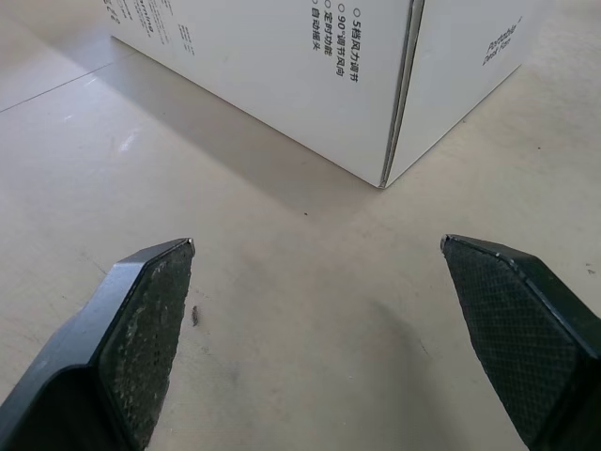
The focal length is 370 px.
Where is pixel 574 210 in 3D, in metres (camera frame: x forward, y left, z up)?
(0.141, -0.105, 0.005)

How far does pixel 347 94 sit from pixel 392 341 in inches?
3.36

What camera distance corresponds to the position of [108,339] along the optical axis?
0.192ft

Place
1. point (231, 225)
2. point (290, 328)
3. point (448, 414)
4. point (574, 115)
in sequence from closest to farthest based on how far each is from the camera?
1. point (448, 414)
2. point (290, 328)
3. point (231, 225)
4. point (574, 115)

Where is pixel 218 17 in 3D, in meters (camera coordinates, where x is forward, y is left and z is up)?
(0.161, 0.036, 0.090)

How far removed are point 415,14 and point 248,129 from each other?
106mm

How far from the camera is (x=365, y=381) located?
104 millimetres

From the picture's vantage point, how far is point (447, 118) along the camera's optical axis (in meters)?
0.163

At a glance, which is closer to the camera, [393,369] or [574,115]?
[393,369]

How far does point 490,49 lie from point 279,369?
153mm

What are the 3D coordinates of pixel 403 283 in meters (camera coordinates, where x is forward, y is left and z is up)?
(0.124, -0.034, -0.020)

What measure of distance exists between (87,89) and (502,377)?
0.249m

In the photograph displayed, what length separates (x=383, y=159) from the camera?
14.1cm

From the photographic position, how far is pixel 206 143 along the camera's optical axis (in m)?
0.180

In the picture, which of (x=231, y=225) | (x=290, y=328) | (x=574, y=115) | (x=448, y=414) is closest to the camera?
(x=448, y=414)

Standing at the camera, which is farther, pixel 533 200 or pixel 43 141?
pixel 43 141

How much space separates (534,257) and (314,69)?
0.328 feet

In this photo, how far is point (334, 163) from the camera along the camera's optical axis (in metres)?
0.166

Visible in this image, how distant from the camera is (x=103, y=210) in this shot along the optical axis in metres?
0.153

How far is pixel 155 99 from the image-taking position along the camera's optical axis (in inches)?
8.25

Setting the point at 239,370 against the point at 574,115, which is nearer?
the point at 239,370

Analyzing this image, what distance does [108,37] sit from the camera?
264 millimetres

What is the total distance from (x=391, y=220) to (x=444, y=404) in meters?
0.067
